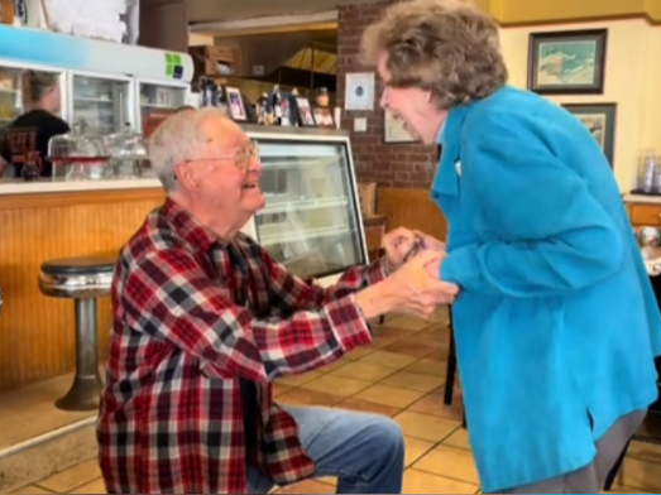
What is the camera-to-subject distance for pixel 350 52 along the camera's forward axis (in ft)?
25.7

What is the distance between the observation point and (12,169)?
4240 mm

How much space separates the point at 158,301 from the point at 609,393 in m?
0.88

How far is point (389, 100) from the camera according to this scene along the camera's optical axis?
1548 mm

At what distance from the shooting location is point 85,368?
3417mm

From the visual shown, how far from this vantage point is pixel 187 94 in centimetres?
622

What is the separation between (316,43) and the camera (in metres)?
10.5

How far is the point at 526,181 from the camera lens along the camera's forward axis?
1.32m

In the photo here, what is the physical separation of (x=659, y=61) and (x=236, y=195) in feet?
18.6

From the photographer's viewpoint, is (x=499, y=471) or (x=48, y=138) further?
(x=48, y=138)

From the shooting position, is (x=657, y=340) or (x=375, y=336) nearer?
(x=657, y=340)

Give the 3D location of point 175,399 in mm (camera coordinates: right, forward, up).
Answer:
(-322, 1645, -316)

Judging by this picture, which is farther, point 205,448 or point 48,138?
point 48,138

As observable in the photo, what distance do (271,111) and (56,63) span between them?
142 centimetres

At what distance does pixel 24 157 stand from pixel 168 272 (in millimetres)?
2885

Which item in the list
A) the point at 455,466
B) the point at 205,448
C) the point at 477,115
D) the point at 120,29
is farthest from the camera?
the point at 120,29

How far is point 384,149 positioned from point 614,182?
637cm

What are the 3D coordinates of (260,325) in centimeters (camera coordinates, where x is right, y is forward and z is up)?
(-14, 158, -15)

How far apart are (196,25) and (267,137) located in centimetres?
619

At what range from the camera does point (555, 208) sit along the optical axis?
1319mm

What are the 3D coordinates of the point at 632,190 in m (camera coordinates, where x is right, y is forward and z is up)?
(2.62, 6.87, 0.50)

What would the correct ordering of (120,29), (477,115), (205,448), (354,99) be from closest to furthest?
(477,115)
(205,448)
(120,29)
(354,99)

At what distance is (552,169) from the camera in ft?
4.33
